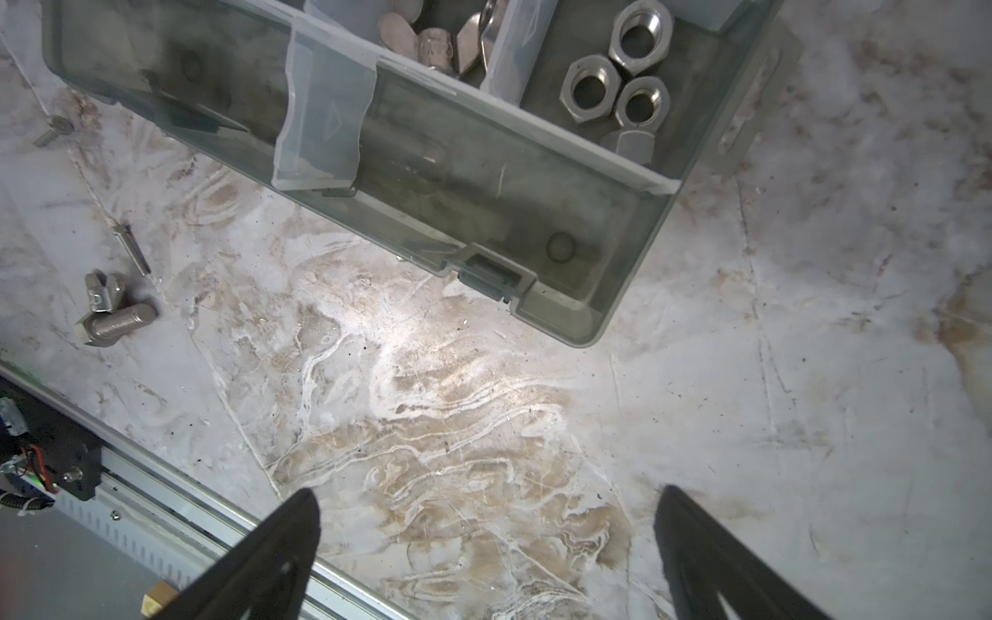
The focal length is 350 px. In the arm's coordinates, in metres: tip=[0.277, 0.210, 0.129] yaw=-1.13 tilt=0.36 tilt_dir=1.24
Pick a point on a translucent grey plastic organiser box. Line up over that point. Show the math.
Translucent grey plastic organiser box: pixel (483, 177)
Spot straight below the gripper: (536, 357)
Gap right in the picture ≈ -0.030 m
Gap up in the picture ≈ 0.093 m
Picture right, in the arm's axes = (cos(yaw), sin(yaw)) = (cos(-1.13), sin(-1.13)) = (0.427, -0.904)
Picture up, in the arm's axes = (-sin(yaw), cos(yaw)) = (0.904, 0.427)
Move = gap right × picture right + gap up × picture up = -0.030 × (0.427, -0.904) + 0.093 × (0.904, 0.427) = (0.071, 0.067) m
Goal = tip + move = (0.277, 0.210) + (0.071, 0.067) = (0.348, 0.277) m
Distance to move = √(0.071² + 0.067²) = 0.098 m
Lined up before the move (within 0.02 m)? 0.098 ≥ 0.02, so no
